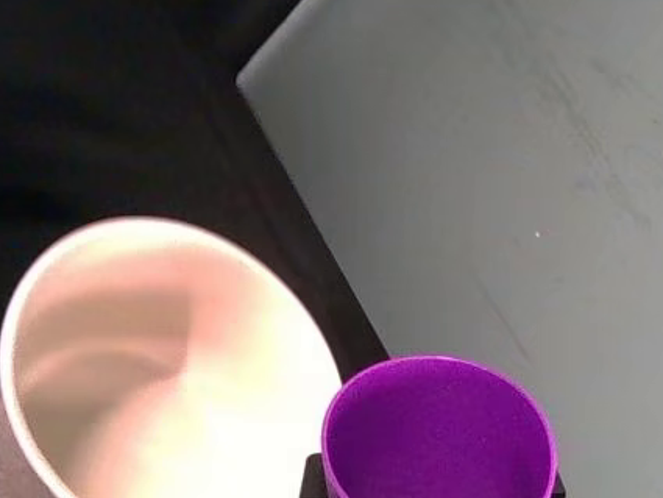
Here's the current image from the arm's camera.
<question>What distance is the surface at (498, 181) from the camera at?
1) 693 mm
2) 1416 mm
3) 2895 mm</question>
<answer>1</answer>
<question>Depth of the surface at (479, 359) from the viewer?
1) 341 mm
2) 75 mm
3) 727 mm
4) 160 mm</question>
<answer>3</answer>
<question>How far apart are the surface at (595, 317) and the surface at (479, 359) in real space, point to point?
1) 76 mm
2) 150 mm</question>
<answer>2</answer>
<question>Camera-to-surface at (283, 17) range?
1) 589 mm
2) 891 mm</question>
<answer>2</answer>
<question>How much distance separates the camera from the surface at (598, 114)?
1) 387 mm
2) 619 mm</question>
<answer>2</answer>
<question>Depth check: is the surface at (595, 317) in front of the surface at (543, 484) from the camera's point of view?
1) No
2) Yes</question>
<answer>1</answer>
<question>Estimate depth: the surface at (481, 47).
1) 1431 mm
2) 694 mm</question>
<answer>2</answer>
